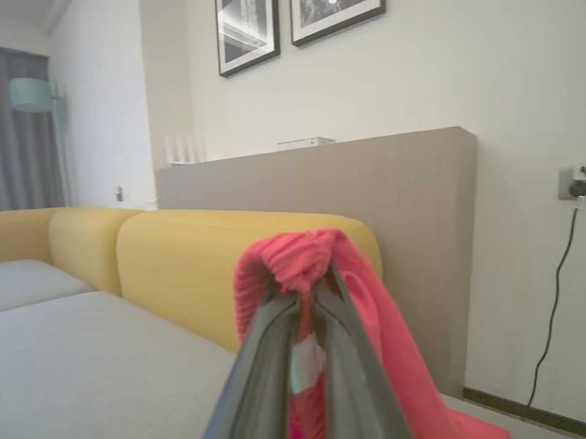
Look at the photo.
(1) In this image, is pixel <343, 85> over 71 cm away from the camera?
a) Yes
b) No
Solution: a
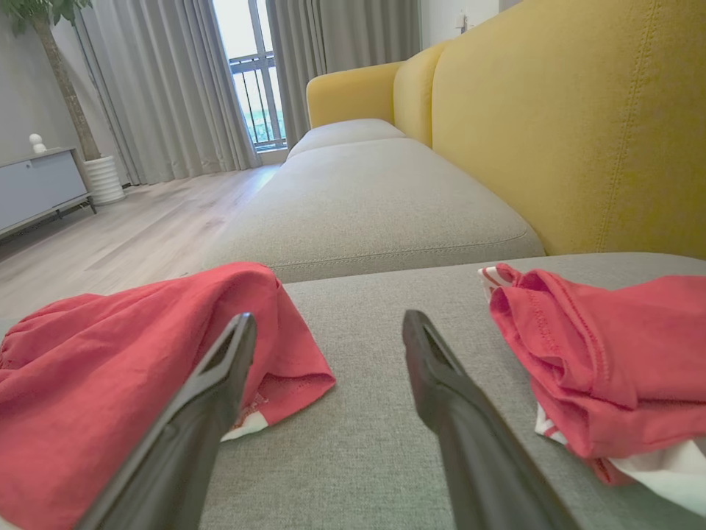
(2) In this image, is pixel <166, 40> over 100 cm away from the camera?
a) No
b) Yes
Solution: b
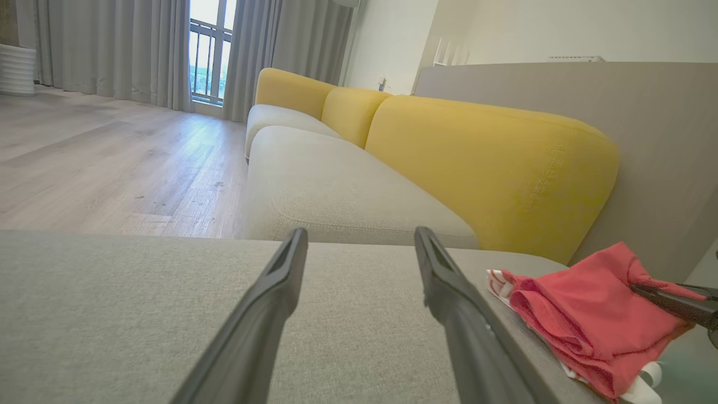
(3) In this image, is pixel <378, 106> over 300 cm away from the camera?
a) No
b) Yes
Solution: a
